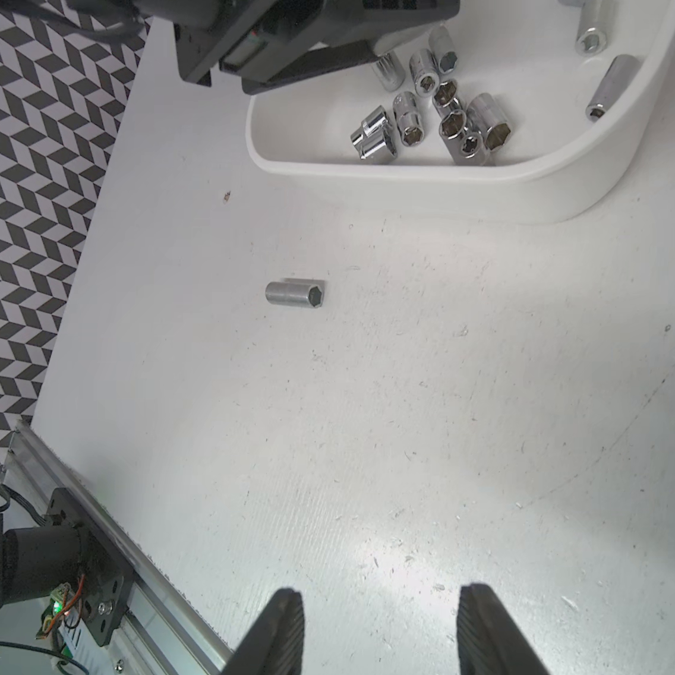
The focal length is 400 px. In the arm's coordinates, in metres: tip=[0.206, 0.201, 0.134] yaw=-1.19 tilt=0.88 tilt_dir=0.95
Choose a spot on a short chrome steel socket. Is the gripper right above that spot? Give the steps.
Short chrome steel socket: at (422, 63)
Going straight down, the gripper lands at: (489, 538)
Gap right in the picture ≈ -0.019 m
Gap up in the picture ≈ 0.268 m
Picture right, in the arm's axes = (cos(yaw), sin(yaw)) = (cos(-1.19), sin(-1.19)) = (0.372, -0.928)
Picture up, in the arm's axes = (-sin(yaw), cos(yaw)) = (0.928, 0.372)
Move = gap right × picture right + gap up × picture up = -0.019 × (0.372, -0.928) + 0.268 × (0.928, 0.372) = (0.242, 0.117) m
Goal = tip + move = (0.206, 0.201) + (0.242, 0.117) = (0.448, 0.318) m
Length of the move = √(0.242² + 0.117²) = 0.269 m
Lined up (within 0.02 m)? 0.269 ≥ 0.02, so no
